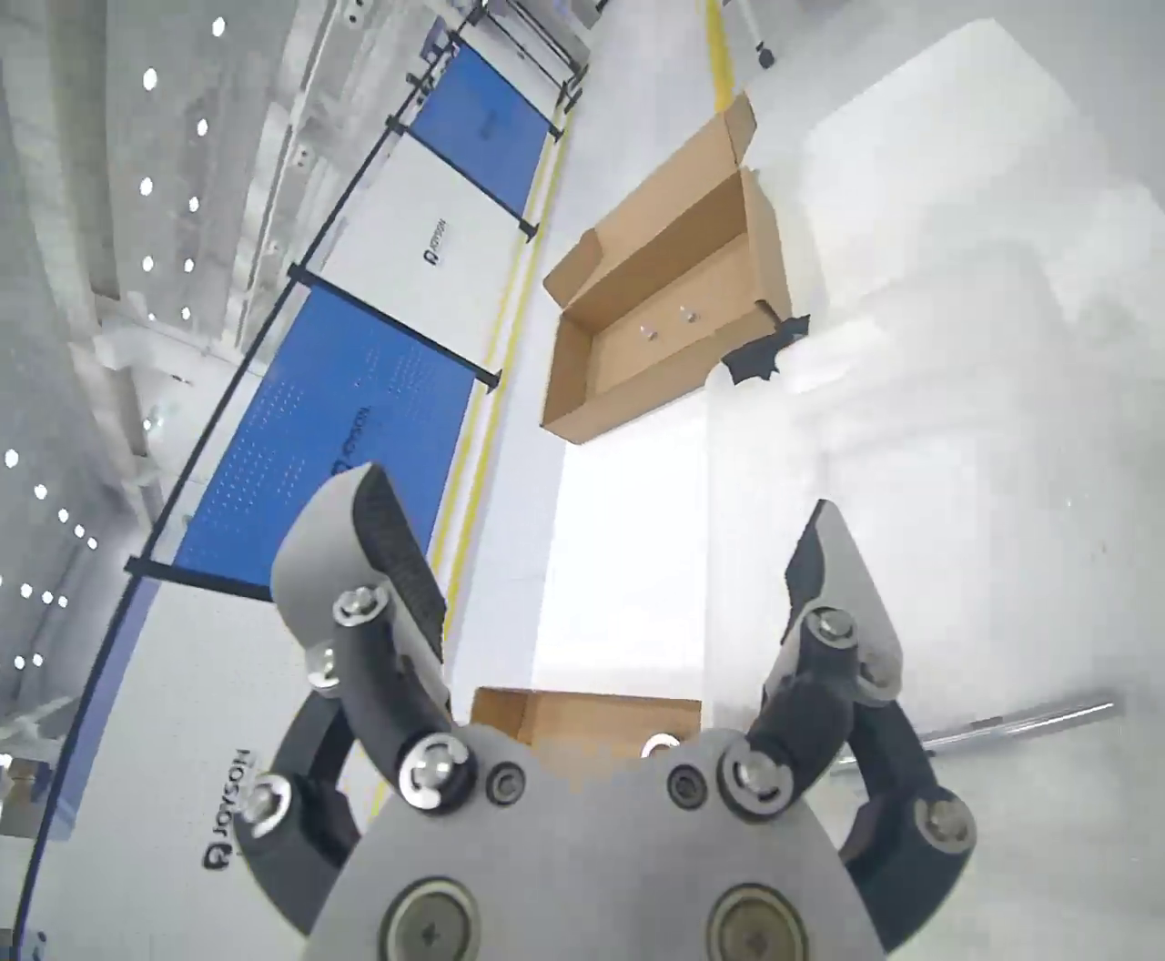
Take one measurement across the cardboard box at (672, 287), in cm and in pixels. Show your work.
True span ≈ 32.2 cm
Opposite edges: (545, 401), (768, 202)
Apparent span = √((768 − 545)² + (401 − 202)²) = 299 px
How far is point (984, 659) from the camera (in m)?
0.216
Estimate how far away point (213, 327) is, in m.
3.590
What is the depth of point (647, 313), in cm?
55.6
